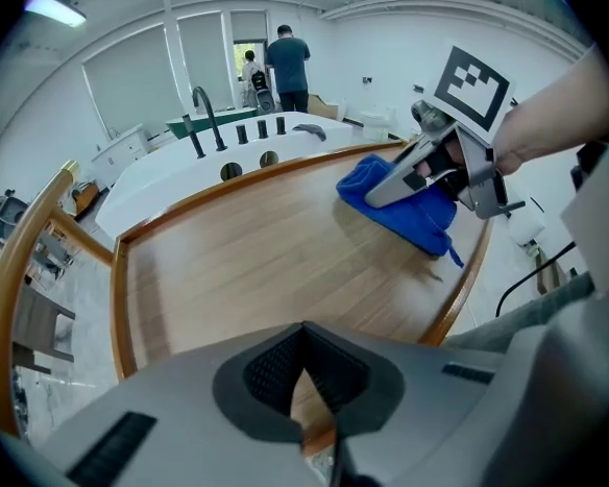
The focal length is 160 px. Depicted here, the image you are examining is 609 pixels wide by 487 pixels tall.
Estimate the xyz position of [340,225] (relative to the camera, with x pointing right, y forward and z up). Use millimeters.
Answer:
(43, 188, 21)

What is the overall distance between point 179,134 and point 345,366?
263.0 centimetres

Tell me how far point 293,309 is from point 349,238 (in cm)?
10.0

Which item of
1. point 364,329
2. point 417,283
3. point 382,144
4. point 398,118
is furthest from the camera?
point 398,118

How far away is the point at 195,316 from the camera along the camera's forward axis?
0.121 meters

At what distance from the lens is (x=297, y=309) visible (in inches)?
5.23

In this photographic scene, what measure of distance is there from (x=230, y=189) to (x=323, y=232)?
14.6cm

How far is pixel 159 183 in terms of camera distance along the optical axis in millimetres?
499

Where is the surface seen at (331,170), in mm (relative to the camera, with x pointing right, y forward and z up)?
(45, 254, 124)

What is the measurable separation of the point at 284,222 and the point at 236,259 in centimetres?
6.9

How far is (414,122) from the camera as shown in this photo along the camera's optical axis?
2.110 m

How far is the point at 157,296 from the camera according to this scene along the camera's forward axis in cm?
12.6

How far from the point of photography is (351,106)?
291.4 cm

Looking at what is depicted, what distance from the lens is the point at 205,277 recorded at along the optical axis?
14.3 centimetres

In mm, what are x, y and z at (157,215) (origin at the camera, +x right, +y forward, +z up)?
(-204, 170, 40)

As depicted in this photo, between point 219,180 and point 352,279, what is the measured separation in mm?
765

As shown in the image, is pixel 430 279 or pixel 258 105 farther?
pixel 258 105

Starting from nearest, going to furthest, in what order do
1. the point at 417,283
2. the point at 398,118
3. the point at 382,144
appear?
the point at 417,283, the point at 382,144, the point at 398,118

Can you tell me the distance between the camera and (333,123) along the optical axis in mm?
875

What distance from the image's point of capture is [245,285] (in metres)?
0.142

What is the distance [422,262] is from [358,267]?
86mm

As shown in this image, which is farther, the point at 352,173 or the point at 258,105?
the point at 258,105

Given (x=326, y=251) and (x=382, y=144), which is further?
(x=382, y=144)
